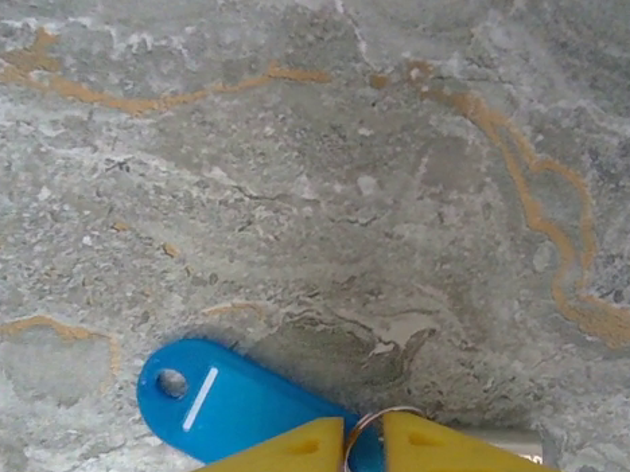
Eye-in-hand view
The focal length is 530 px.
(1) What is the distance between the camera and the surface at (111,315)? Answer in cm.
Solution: 9.9 cm
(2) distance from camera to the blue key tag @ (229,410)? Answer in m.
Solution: 0.097 m
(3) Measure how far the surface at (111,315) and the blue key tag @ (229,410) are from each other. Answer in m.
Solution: 0.028 m
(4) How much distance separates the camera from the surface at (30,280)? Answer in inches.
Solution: 3.9 in
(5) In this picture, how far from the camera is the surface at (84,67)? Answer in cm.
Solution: 9.0 cm
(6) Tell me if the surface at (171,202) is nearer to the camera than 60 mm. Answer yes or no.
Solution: No
